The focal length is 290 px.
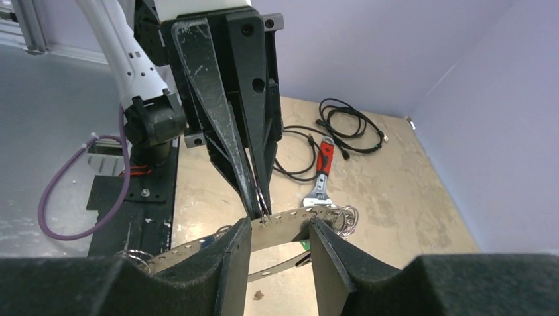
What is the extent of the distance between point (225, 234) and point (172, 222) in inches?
16.64

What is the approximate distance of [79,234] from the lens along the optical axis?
0.401 m

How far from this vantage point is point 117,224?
1.492ft

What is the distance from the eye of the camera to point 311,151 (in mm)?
709

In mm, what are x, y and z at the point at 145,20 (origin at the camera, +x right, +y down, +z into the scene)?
(-135, -139, 292)

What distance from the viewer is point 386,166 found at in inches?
30.44

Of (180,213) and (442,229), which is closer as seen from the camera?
(180,213)

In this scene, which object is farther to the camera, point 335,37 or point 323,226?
point 335,37

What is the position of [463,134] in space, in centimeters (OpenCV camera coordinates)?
(51.7, -6.7, 79.1)

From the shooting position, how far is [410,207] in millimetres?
702

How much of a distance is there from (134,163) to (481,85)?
0.861 m

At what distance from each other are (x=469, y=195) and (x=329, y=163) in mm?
409

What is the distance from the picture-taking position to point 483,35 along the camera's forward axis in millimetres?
768

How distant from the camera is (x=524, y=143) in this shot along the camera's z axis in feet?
2.121

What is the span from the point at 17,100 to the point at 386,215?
77.8cm

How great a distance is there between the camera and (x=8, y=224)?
40.7 cm

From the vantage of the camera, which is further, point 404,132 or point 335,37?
point 404,132

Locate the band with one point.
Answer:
[290,218]
